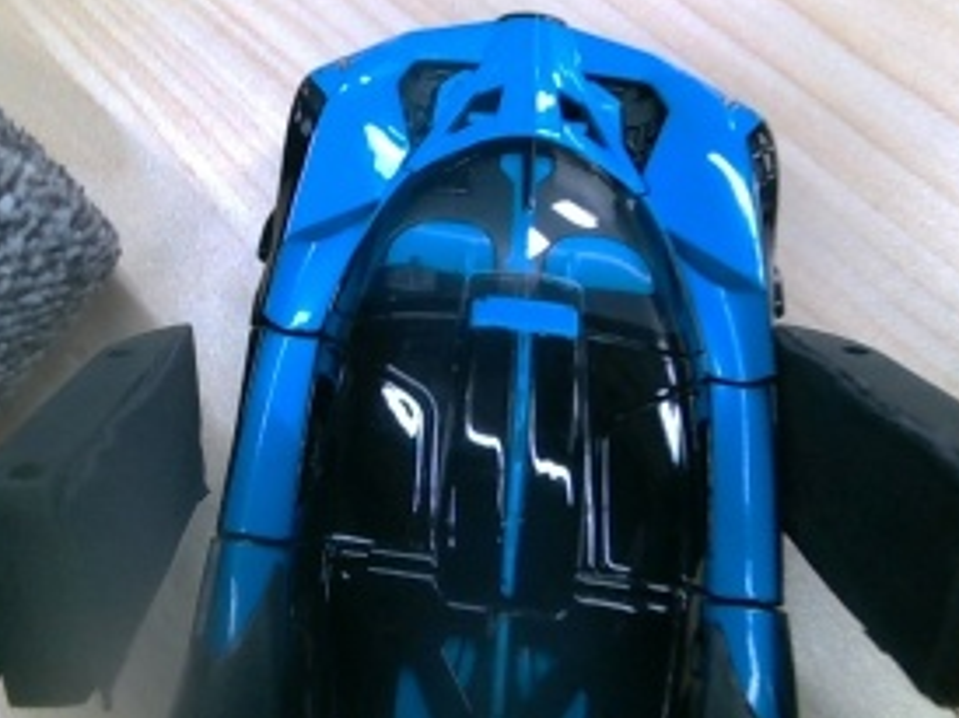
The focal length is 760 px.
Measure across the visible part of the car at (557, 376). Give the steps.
True span ≈ 5.6 cm
Endpoints: (246, 376), (771, 376)
Span in the image = 771 − 246 = 525 px
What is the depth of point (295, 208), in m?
0.09
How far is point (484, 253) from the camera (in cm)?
8.2
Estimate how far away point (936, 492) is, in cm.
6.4
